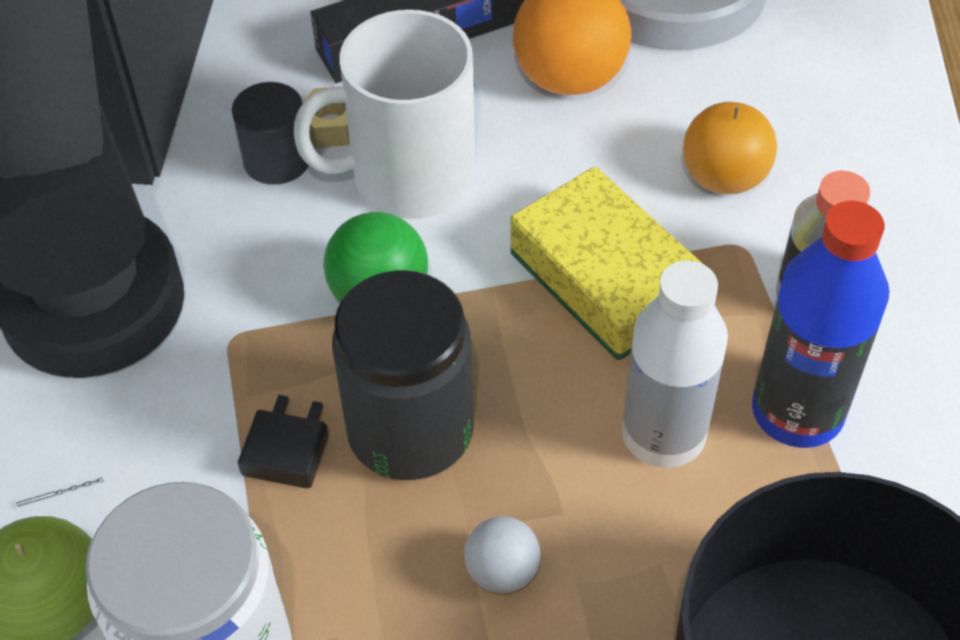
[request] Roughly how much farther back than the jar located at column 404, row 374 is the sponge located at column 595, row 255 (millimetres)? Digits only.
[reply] 142
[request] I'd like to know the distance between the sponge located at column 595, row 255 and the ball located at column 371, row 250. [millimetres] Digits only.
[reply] 142
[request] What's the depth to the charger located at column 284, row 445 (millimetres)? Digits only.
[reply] 863
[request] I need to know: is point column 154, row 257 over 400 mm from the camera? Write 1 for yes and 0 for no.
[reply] 1
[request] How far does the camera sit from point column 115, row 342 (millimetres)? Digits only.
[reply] 893
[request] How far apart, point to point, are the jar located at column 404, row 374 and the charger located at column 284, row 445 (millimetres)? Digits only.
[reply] 124
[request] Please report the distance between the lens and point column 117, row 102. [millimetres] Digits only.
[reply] 944
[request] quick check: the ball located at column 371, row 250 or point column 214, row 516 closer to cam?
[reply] point column 214, row 516
